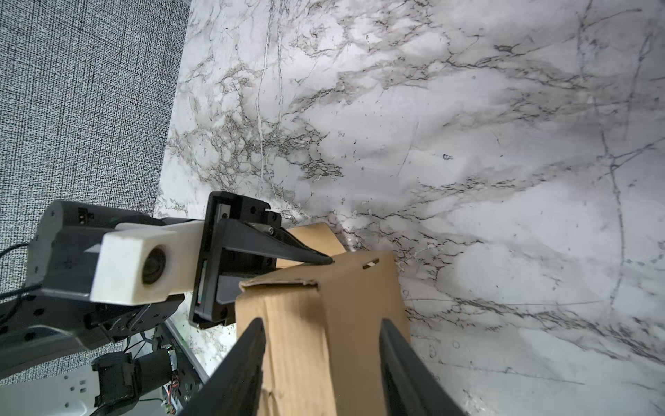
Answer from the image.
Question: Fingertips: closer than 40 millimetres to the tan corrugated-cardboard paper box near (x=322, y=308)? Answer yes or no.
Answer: yes

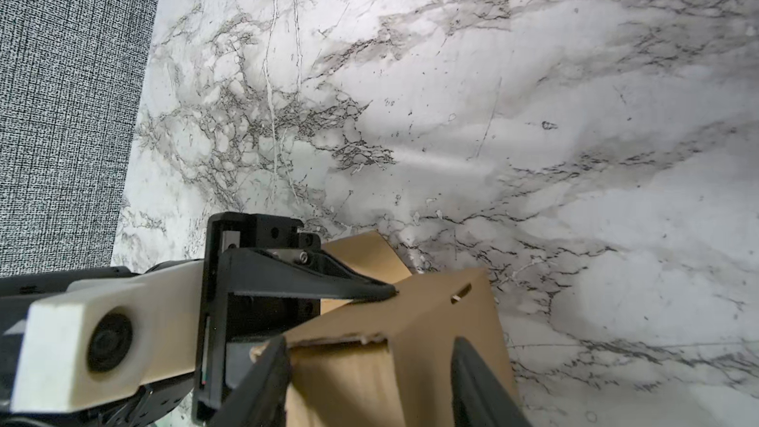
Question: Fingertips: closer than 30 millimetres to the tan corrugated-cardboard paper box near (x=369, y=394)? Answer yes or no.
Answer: yes

